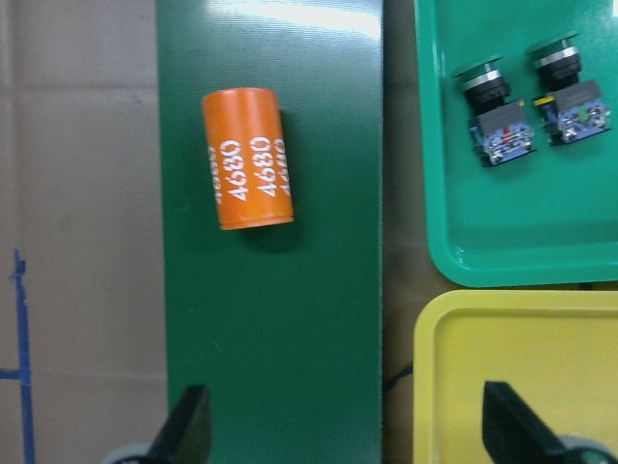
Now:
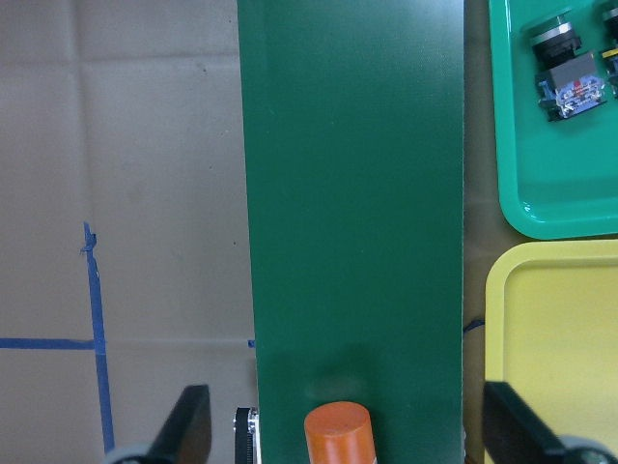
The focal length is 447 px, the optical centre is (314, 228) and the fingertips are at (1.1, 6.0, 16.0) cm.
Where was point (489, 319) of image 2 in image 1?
[416, 367]
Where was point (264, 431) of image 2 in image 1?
out of view
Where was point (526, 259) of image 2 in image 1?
[457, 307]
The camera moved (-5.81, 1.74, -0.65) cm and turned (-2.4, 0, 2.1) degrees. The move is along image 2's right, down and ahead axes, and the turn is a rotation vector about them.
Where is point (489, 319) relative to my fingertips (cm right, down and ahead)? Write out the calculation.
In image 1: (416, 367)
Lens distortion: small
Without the rotation = (416, 367) rotated by (2.4, 0, -2.1) degrees = (419, 343)
Shift in x = 419 - 489 = -70 px
Pixels from centre = 419 - 314 = 105 px
Depth = (focal length × move right - pixels from centre × move ahead) / shift = (447 × (-5.81) - 105 × (-0.65)) / (-70) = (-2597.07 - (-68.25)) / (-70) = -2528.82 / (-70) = 36.1 cm
Right of the camera = (x - centre x) × depth / focal length = (489 - 314) × 36.1 / 447 = 14.1 cm
Down from the camera = (y - centre y) × depth / focal length = (319 - 228) × 36.1 / 447 = 7.3 cm
From the fingertips = (right, down, depth) - fingertips = (14.1, 7.3, 36.1) - (1.1, 6.0, 16.0) = (13.0, 1.3, 20.1) cm
Is that point where the fingertips would close? no
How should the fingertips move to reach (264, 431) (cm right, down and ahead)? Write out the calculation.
In image 1: out of view, so can't triangulate
Estimated depth ≈ 33.3 cm
Right of the camera = (x - centre x) × depth / focal length = (264 - 314) × 33.3 / 447 = -3.7 cm
Down from the camera = (y - centre y) × depth / focal length = (431 - 228) × 33.3 / 447 = 15.1 cm
From the fingertips = (right, down, depth) - fingertips = (-3.7, 15.1, 33.3) - (1.1, 6.0, 16.0) = (-4.8, 9.1, 17.3) cm
Is that point where the fingertips would close? no
